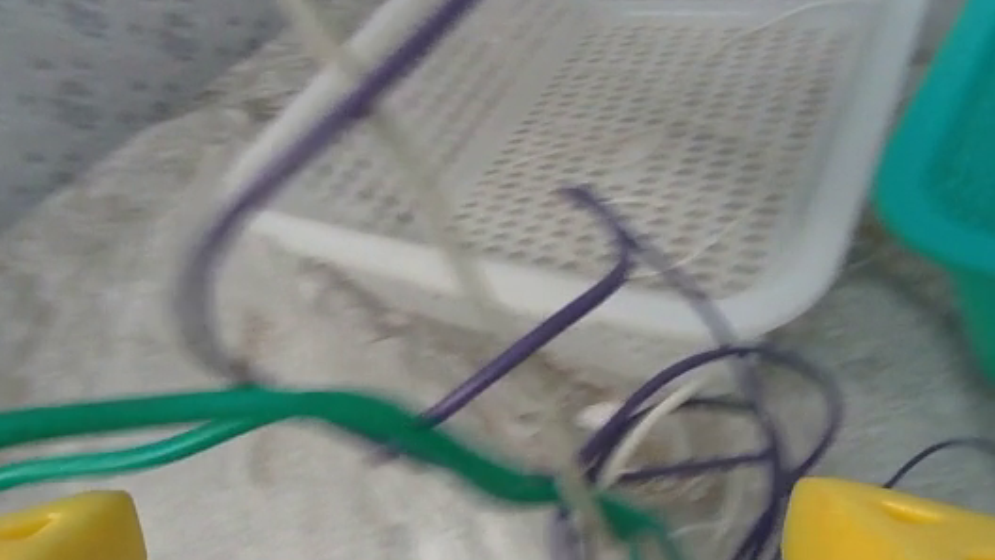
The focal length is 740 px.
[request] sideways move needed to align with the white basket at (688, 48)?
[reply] Right: 14.9 cm
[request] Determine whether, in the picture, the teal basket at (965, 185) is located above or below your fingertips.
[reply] Above
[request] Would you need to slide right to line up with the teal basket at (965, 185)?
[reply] Yes
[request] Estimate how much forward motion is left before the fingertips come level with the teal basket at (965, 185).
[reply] 16.1 cm
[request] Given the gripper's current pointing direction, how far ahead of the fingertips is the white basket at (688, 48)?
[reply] 40.4 cm
